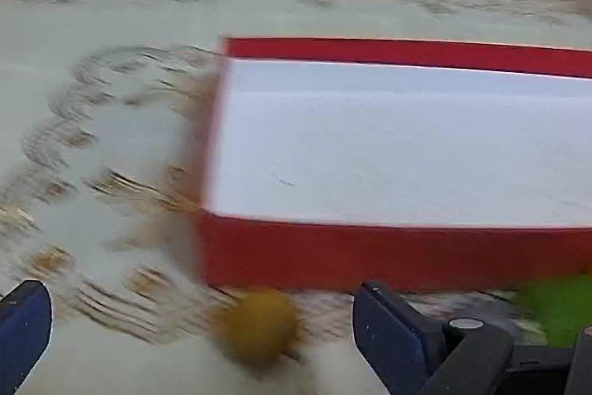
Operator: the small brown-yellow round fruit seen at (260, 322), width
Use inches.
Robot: Around 1.1 inches across.
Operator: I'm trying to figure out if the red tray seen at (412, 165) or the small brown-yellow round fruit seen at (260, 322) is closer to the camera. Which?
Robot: The small brown-yellow round fruit is in front.
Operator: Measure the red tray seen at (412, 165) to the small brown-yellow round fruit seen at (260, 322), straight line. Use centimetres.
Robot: Around 14.9 centimetres, point to point.
